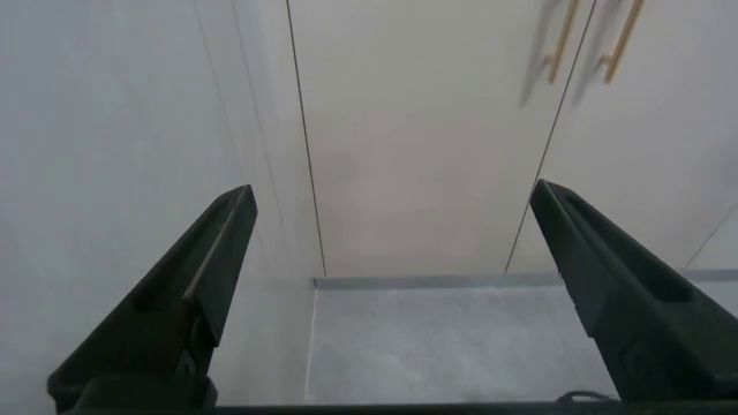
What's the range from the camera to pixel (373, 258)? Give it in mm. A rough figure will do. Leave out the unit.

780

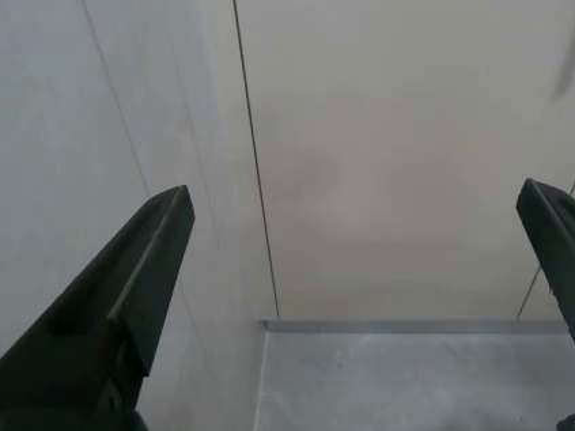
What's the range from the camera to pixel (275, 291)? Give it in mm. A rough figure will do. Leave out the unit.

676

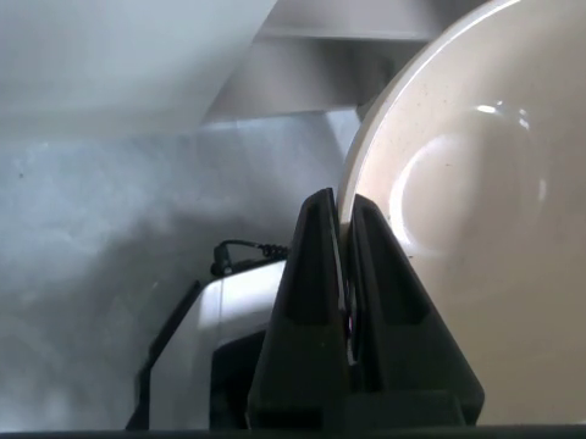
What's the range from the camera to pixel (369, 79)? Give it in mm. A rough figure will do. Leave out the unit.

879

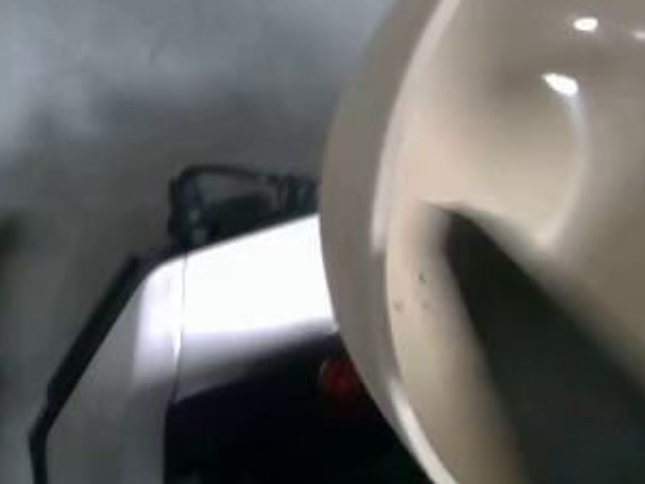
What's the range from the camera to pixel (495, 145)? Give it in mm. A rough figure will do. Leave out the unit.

193

